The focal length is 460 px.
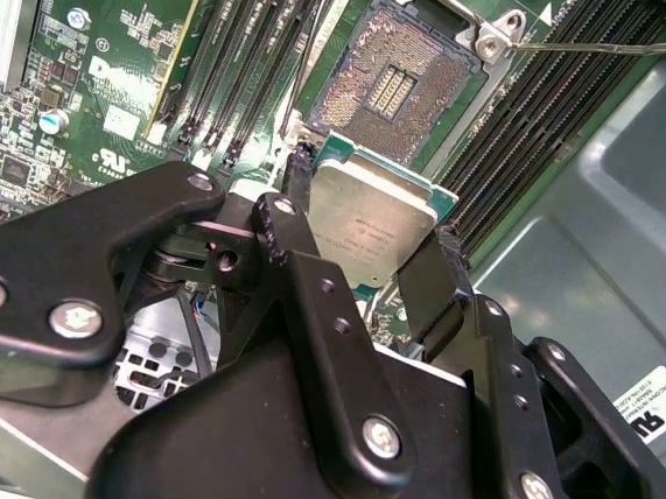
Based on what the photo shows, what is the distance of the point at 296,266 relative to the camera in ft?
0.29

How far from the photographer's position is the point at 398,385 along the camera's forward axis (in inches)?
3.33

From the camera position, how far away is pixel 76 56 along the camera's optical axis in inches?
7.17

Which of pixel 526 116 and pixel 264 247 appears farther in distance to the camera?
pixel 526 116

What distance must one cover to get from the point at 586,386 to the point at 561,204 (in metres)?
0.12

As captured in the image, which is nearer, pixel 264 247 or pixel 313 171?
pixel 264 247

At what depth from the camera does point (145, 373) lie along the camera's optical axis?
27.1 cm

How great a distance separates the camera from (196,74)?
184 mm

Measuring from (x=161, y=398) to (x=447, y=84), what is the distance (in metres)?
0.22

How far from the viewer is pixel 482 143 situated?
0.20m

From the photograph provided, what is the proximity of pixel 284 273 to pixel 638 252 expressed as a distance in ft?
0.46

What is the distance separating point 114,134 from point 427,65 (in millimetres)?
137

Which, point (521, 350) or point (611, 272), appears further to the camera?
point (611, 272)

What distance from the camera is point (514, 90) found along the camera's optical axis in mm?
191

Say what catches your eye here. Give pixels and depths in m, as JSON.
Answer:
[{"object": "silvery-grey square cpu", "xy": [370, 225], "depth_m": 0.148}]

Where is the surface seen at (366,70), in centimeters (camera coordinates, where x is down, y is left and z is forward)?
(-7.3, -1.4, 18.6)

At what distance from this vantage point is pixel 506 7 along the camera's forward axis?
176 mm

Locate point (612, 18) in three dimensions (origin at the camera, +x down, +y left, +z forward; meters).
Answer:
(-0.090, -0.109, 0.176)
